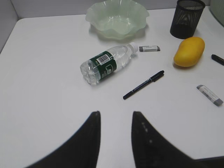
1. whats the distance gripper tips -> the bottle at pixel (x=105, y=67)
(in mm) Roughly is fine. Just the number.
308
